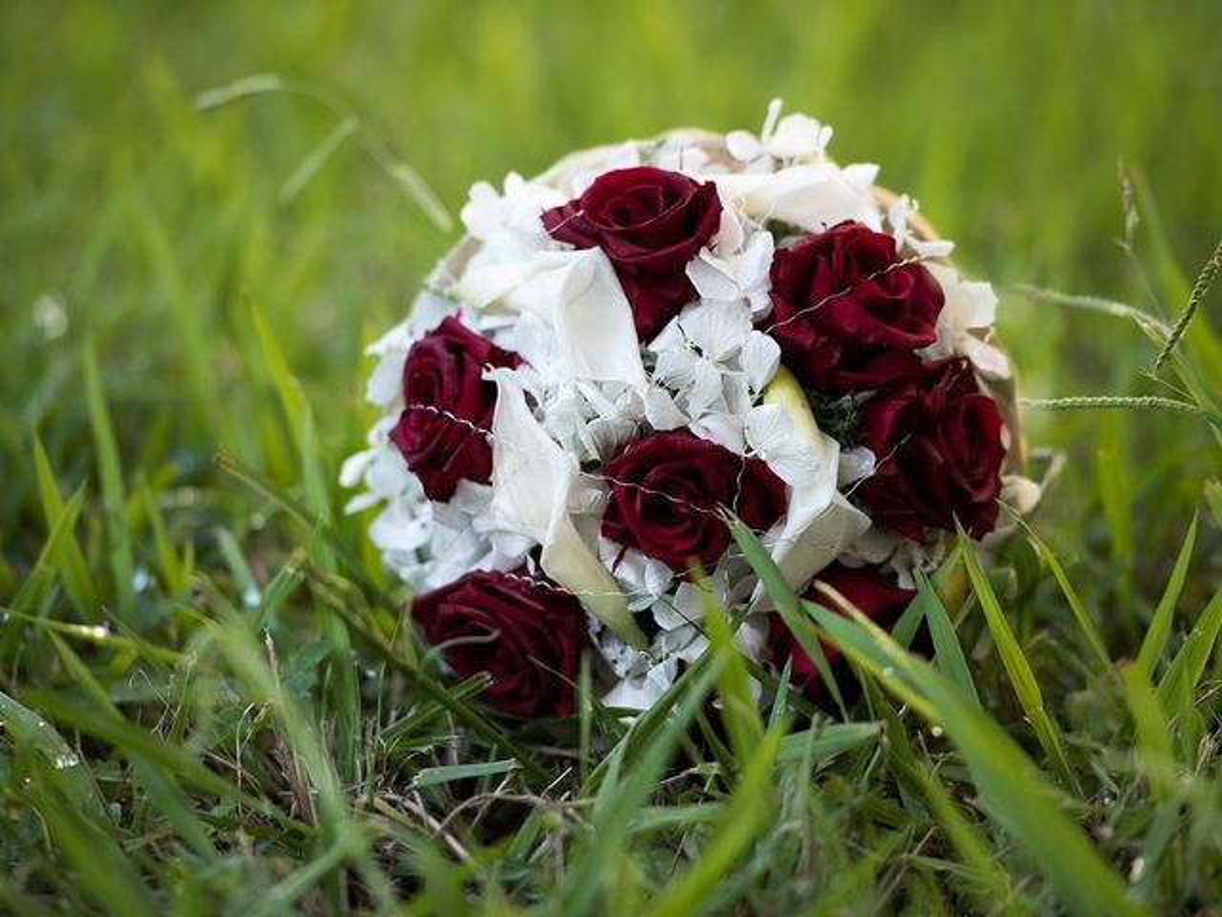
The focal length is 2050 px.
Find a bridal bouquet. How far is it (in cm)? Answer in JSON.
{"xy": [680, 413], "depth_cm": 68.9}
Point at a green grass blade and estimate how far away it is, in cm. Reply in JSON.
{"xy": [111, 488], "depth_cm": 85.5}
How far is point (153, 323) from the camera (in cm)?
113.2
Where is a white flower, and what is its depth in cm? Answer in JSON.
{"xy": [547, 505], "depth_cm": 69.3}
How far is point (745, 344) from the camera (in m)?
0.687
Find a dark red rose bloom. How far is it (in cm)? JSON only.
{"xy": [686, 497], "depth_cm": 68.3}
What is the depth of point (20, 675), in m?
0.796
